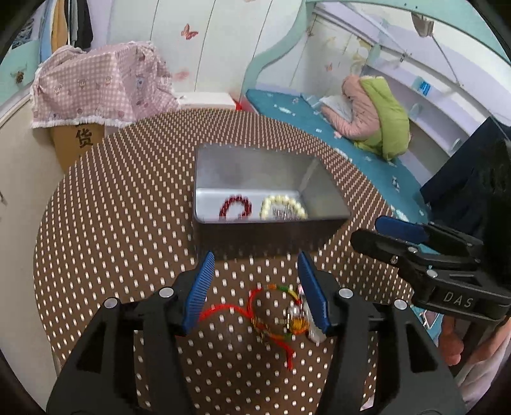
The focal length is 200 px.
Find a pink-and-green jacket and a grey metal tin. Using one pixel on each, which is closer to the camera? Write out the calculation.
Pink-and-green jacket: pixel (377, 115), depth ≈ 102.2 cm
Grey metal tin: pixel (255, 238), depth ≈ 16.2 cm
Compare the depths: 16.2 < 102.2
Answer: grey metal tin
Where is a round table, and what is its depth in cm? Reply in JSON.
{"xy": [128, 223], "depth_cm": 18.2}
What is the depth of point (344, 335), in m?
0.05
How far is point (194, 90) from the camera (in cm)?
130.1
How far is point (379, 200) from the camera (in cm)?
32.6
